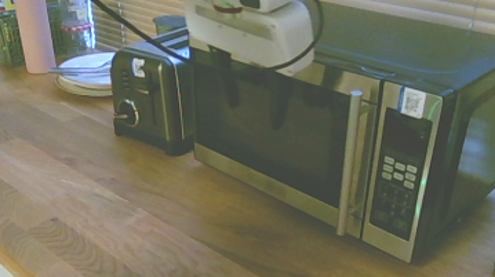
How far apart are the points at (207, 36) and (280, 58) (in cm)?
13.9
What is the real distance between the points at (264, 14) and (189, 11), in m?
0.164
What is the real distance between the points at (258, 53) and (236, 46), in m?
0.041
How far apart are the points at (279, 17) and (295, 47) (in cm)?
3.8
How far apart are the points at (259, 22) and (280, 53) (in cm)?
4.2
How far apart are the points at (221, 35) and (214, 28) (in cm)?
1.4
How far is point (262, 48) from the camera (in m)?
0.622
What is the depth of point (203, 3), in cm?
67.0
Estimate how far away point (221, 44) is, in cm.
68.6
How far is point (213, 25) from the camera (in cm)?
67.8
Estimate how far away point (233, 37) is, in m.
0.656
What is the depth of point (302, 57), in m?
0.595
